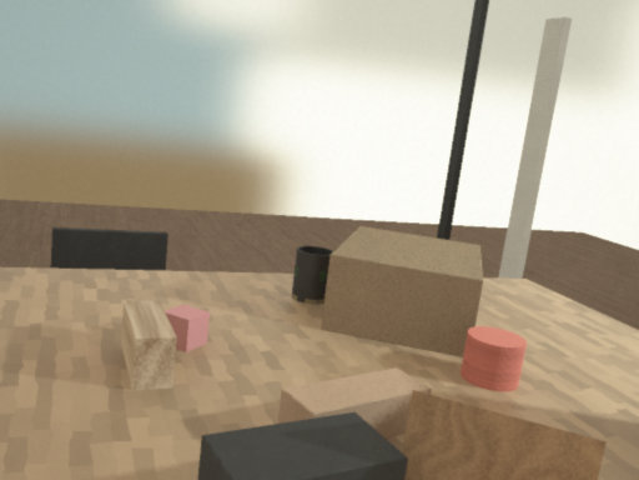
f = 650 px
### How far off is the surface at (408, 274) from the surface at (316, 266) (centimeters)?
Approximately 12.9 centimeters

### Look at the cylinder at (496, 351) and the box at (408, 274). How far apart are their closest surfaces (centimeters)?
Approximately 1.9 centimeters

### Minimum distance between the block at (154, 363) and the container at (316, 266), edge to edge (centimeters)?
Approximately 20.1 centimeters

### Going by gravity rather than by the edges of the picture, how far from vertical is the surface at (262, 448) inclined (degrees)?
Approximately 90 deg

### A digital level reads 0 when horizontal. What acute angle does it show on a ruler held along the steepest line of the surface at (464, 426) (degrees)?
Approximately 90 deg

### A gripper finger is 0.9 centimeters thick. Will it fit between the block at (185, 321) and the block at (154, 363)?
No

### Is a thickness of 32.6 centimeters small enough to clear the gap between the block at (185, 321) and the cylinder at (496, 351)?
No

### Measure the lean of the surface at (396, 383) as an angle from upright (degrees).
Approximately 90 deg

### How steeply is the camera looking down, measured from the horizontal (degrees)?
Approximately 12 deg

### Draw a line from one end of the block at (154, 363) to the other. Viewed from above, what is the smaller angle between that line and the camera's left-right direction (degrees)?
Approximately 68 deg

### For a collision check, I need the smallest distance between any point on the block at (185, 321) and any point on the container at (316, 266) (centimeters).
Approximately 16.7 centimeters

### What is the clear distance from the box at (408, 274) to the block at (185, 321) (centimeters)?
Approximately 11.9 centimeters

